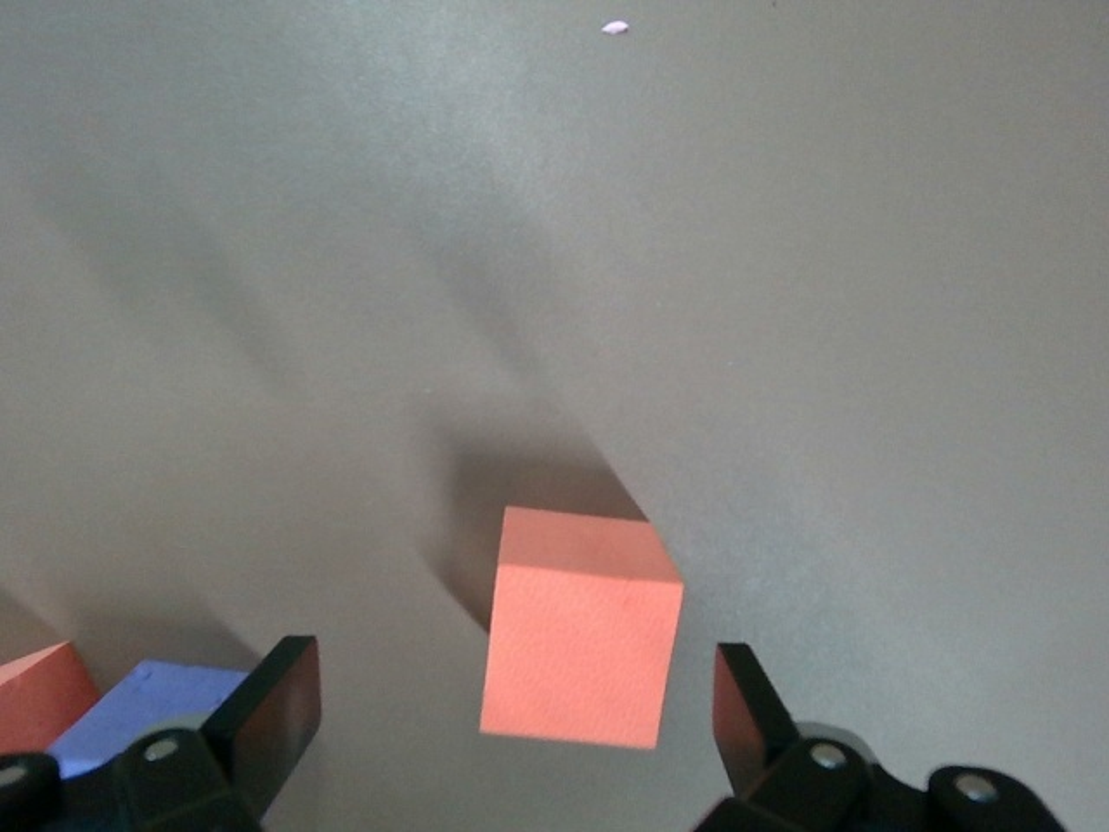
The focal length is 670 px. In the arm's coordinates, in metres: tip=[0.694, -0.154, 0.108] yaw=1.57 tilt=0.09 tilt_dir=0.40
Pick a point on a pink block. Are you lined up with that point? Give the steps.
Pink block: at (586, 597)
Going straight down, the gripper lands at: (521, 594)
Gap right in the picture: about 0.021 m
Gap up in the picture: about -0.002 m
Picture right, in the arm's axes = (cos(yaw), sin(yaw)) = (cos(1.57), sin(1.57)) = (0.001, 1.000)
Picture up, in the arm's axes = (-sin(yaw), cos(yaw)) = (-1.000, 0.001)
Move = gap right * picture right + gap up * picture up = 0.021 * (0.001, 1.000) + (-0.002) * (-1.000, 0.001) = (0.002, 0.021) m
Target = tip + move = (0.694, -0.154) + (0.002, 0.021) = (0.696, -0.133) m
Distance to move = sqrt(0.002^2 + 0.021^2) = 0.021 m
Lined up (within 0.02 m)? 0.021 >= 0.02, so no
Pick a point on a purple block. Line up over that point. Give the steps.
Purple block: at (163, 694)
Going straight down, the gripper lands at: (521, 594)
Gap right in the picture: about -0.143 m
Gap up in the picture: about -0.057 m
Picture right, in the arm's axes = (cos(yaw), sin(yaw)) = (cos(1.57), sin(1.57)) = (0.001, 1.000)
Picture up, in the arm's axes = (-sin(yaw), cos(yaw)) = (-1.000, 0.001)
Move = gap right * picture right + gap up * picture up = -0.143 * (0.001, 1.000) + (-0.057) * (-1.000, 0.001) = (0.057, -0.143) m
Target = tip + move = (0.694, -0.154) + (0.057, -0.143) = (0.751, -0.297) m
Distance to move = sqrt(0.057^2 + (-0.143)^2) = 0.154 m
Lined up before the move (within 0.02 m)? 0.154 >= 0.02, so no
